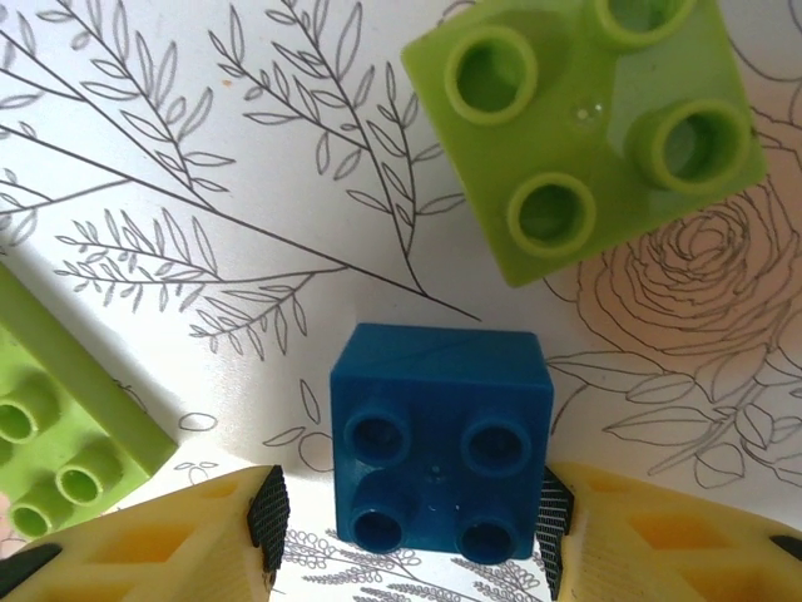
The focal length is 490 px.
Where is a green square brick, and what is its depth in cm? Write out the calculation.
Pixel: (583, 126)
Edge pixels: (452, 164), (731, 45)
Size in the image = √((731 - 452)² + (164 - 45)²) = 303 px
True size ≈ 3.1 cm
Depth = focal length · true size / size in the image = 490 · 3.1 / 303 = 5.0 cm
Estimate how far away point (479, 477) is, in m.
0.07
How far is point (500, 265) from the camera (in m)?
0.06
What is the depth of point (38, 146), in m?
0.08
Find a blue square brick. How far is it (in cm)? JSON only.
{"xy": [439, 453], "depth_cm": 7.0}
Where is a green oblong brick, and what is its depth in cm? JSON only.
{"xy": [57, 433], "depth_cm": 9.1}
